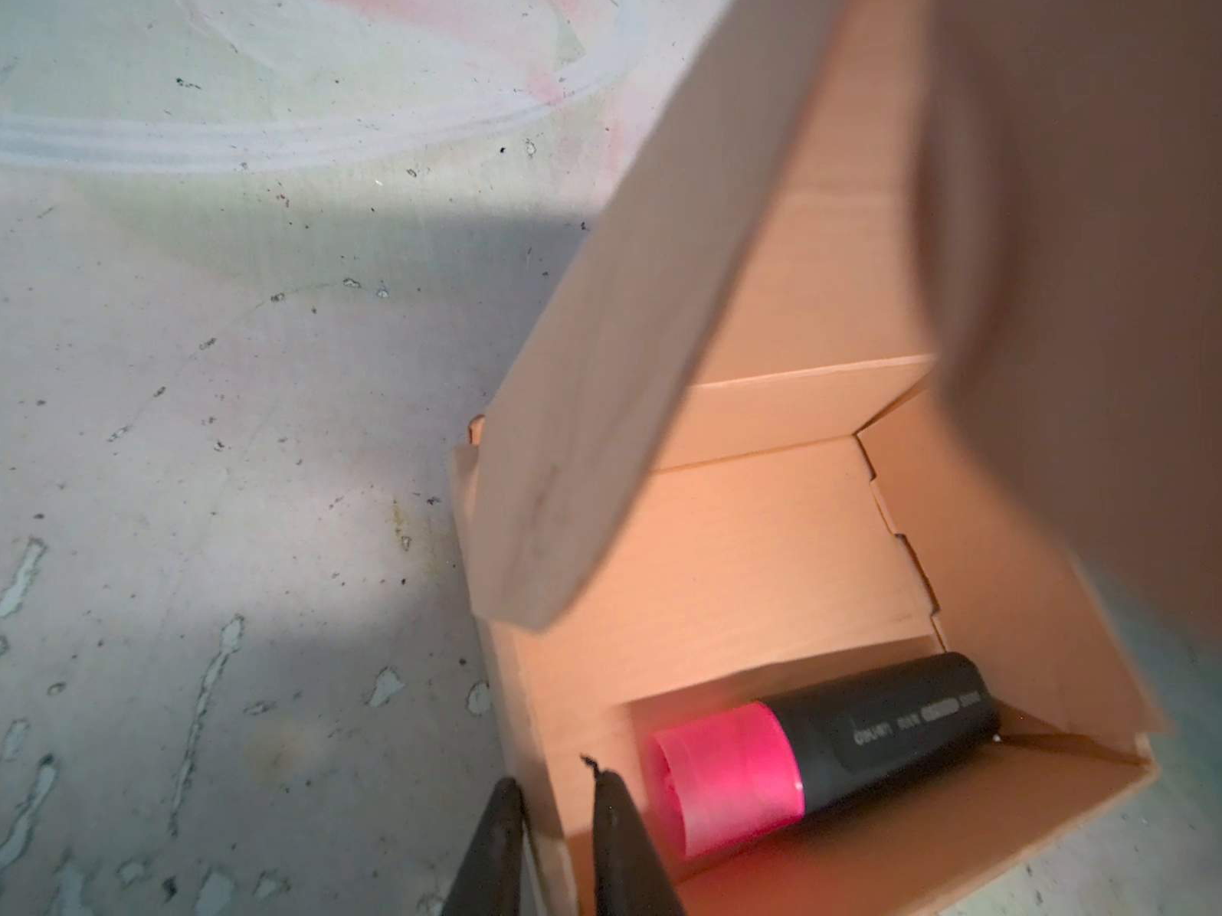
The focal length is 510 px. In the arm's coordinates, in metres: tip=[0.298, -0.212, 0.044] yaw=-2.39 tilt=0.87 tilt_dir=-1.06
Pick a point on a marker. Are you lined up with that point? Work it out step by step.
Marker: pixel (835, 745)
Spot straight below the gripper: (558, 781)
Error right in the picture ~ 0.075 m
Error up in the picture ~ 0.003 m
Picture right, in the arm's axes = (cos(yaw), sin(yaw)) = (cos(-2.39), sin(-2.39)) = (-0.731, -0.683)
Picture up, in the arm's axes = (-sin(yaw), cos(yaw)) = (0.683, -0.731)
Move = error right * picture right + error up * picture up = 0.075 * (-0.731, -0.683) + 0.003 * (0.683, -0.731) = (-0.053, -0.053) m
Goal = tip + move = (0.298, -0.212) + (-0.053, -0.053) = (0.245, -0.265) m
Length of the move = sqrt((-0.053)**2 + (-0.053)**2) = 0.075 m
Lined up (within 0.02 m)? 0.075 >= 0.02, so no
